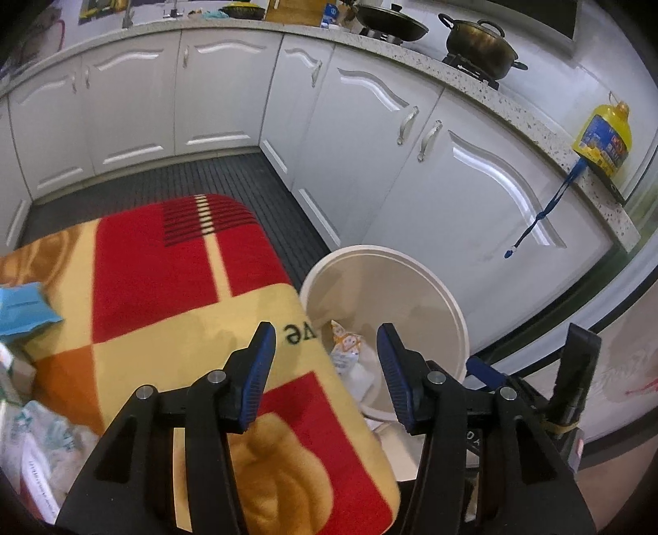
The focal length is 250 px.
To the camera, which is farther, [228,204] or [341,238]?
[341,238]

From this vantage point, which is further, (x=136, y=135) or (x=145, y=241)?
(x=136, y=135)

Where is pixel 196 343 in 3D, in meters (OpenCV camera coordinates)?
(-0.100, 0.057, 0.173)

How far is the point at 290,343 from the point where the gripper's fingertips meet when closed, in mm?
77

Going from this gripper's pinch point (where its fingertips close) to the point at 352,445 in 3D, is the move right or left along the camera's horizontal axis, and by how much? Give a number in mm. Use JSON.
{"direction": "right", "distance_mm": 21}

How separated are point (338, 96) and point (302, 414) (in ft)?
2.661

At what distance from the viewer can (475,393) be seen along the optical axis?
2.79 inches

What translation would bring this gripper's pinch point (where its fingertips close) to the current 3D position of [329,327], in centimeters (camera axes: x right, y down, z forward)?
(0.9, 9.0, 40.6)

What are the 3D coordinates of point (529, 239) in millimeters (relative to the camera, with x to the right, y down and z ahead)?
(368, -55, 346)

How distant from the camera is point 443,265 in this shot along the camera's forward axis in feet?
1.754

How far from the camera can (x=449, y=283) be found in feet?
1.747

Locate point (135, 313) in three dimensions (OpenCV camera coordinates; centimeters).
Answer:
(-16.0, 3.7, 16.7)

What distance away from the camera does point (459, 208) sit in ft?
1.516

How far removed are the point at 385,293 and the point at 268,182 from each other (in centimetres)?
91.2

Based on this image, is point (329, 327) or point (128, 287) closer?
point (128, 287)

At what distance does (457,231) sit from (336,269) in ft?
0.952

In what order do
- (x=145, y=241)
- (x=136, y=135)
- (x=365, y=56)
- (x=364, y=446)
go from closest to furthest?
1. (x=364, y=446)
2. (x=145, y=241)
3. (x=365, y=56)
4. (x=136, y=135)

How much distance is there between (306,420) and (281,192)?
1.087 m

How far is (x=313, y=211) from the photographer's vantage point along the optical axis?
939 millimetres

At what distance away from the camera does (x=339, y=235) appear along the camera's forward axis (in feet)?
2.806

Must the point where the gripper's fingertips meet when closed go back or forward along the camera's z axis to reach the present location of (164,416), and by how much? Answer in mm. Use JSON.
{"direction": "back", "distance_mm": 69}

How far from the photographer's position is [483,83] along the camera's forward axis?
0.296m

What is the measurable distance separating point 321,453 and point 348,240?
0.709 m

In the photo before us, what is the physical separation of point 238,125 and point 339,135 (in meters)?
0.708

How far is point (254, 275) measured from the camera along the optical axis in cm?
22.6

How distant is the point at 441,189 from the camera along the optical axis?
1.591 ft

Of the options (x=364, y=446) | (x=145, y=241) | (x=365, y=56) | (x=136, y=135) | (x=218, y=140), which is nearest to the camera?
(x=364, y=446)
